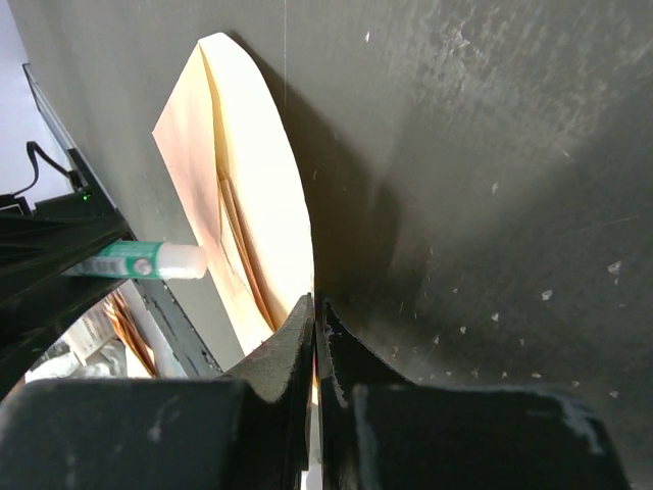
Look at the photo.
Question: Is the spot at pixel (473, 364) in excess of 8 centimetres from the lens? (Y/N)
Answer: Y

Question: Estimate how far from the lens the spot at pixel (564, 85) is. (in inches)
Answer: Close to 2.6 inches.

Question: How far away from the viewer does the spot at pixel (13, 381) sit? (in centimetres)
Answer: I'd estimate 18.1 centimetres.

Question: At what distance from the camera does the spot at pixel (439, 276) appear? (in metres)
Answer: I'd say 0.106 metres.

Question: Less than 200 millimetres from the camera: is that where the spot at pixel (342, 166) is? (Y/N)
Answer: Y

